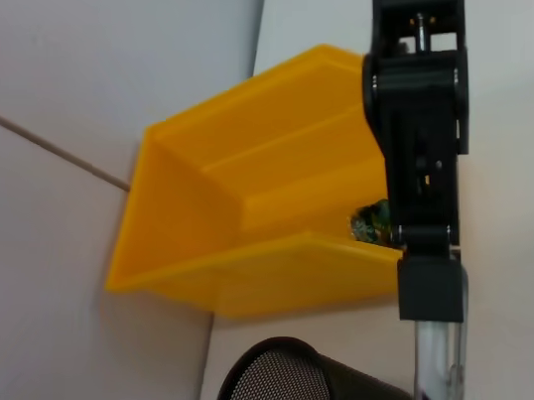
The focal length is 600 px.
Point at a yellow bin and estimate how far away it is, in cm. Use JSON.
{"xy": [250, 181], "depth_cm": 52.5}
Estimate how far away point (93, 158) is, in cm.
46.8
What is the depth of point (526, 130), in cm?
40.3
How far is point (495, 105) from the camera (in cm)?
42.7
